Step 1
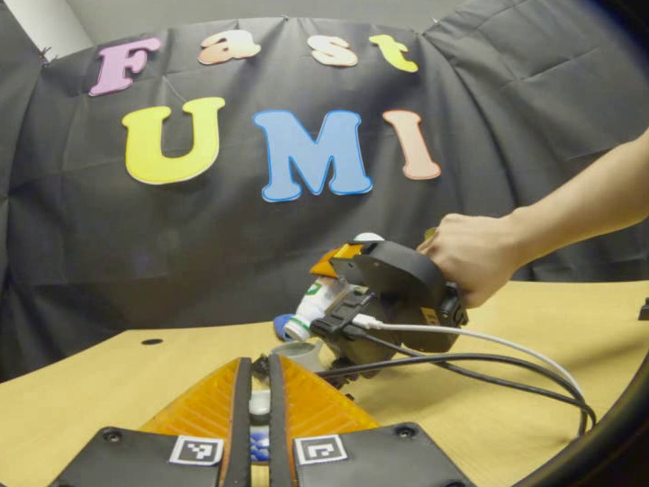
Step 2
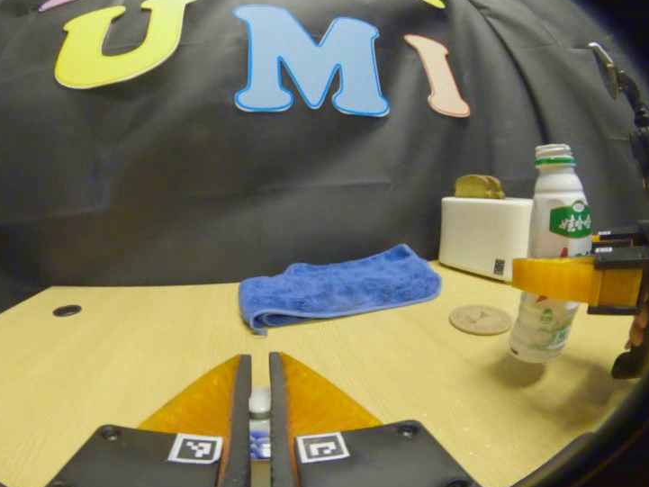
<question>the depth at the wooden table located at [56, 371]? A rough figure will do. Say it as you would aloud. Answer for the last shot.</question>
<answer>Nineteen centimetres.</answer>
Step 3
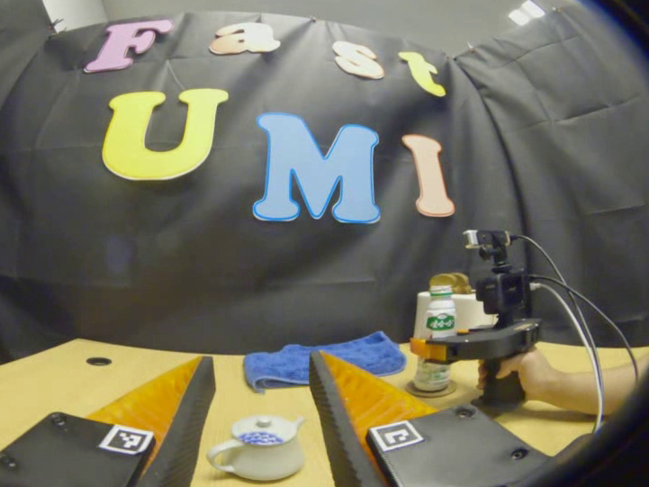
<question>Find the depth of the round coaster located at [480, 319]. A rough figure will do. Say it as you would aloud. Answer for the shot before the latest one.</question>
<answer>Thirty-six centimetres.</answer>
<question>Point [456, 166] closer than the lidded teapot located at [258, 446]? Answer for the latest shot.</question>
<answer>No.</answer>
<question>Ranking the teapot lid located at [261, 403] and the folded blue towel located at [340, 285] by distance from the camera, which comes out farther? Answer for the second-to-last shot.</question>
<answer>The folded blue towel.</answer>
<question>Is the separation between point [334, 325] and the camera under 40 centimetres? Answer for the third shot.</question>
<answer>No.</answer>
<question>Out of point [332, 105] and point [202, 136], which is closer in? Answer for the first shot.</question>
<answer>Point [202, 136].</answer>
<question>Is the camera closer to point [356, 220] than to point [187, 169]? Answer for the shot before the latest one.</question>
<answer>No.</answer>
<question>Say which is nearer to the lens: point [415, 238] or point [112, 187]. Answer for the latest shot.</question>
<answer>Point [112, 187].</answer>
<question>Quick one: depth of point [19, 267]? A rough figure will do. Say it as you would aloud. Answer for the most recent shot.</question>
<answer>Forty-five centimetres.</answer>
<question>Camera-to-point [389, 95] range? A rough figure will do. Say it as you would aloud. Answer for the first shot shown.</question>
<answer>Ninety-six centimetres.</answer>
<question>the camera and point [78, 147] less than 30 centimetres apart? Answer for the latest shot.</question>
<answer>No.</answer>
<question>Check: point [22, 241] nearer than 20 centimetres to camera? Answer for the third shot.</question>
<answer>No.</answer>
